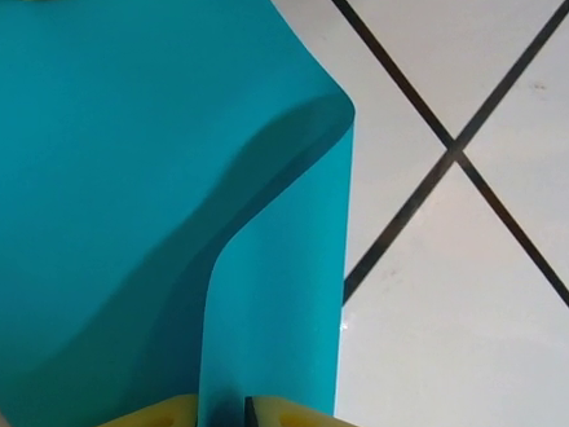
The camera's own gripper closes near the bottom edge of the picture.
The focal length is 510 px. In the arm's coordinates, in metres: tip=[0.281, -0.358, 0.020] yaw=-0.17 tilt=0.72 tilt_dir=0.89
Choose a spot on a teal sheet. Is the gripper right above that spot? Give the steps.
Teal sheet: at (96, 180)
Where the gripper would land: (212, 410)
Error right in the image ≈ -0.024 m
Error up in the image ≈ 0.046 m
Image right, in the arm's axes = (cos(yaw), sin(yaw)) = (cos(-0.17), sin(-0.17)) = (0.986, -0.169)
Image up, in the arm's axes = (-sin(yaw), cos(yaw)) = (0.169, 0.986)
Move = error right · image right + error up · image up = -0.024 · (0.986, -0.169) + 0.046 · (0.169, 0.986) = (-0.016, 0.049) m
New position = tip + move = (0.281, -0.358) + (-0.016, 0.049) = (0.265, -0.309) m
Distance to move = √((-0.016)² + 0.049²) = 0.052 m
Lined up (within 0.02 m)? 0.052 ≥ 0.02, so no
